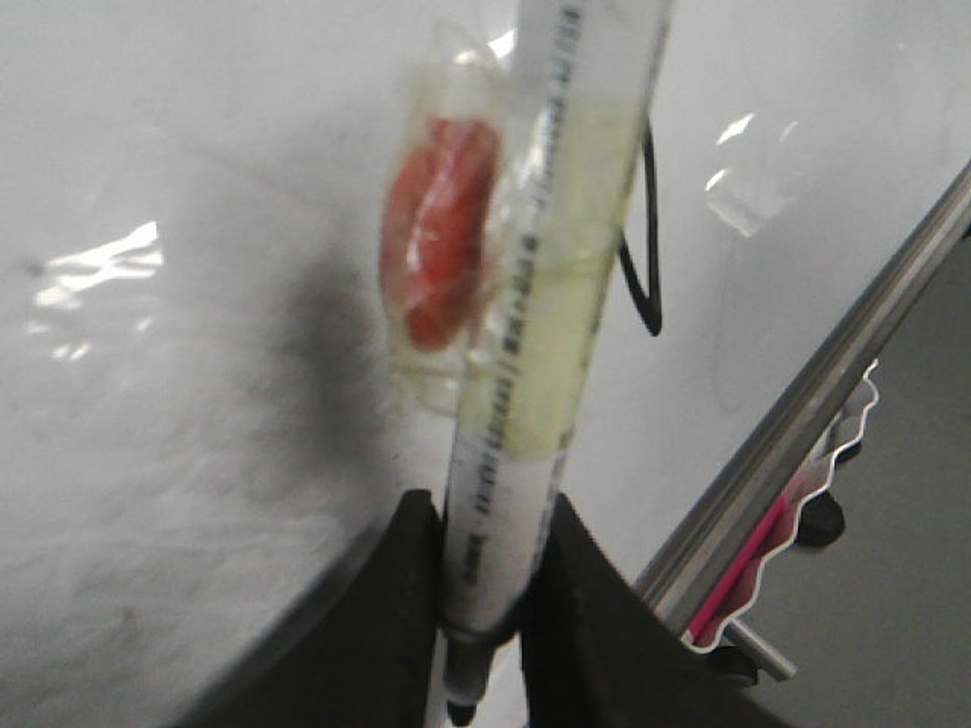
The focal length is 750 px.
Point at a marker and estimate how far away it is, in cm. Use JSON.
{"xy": [587, 53], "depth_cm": 6.8}
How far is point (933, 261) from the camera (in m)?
0.277
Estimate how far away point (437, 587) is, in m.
0.093
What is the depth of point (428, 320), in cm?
8.9
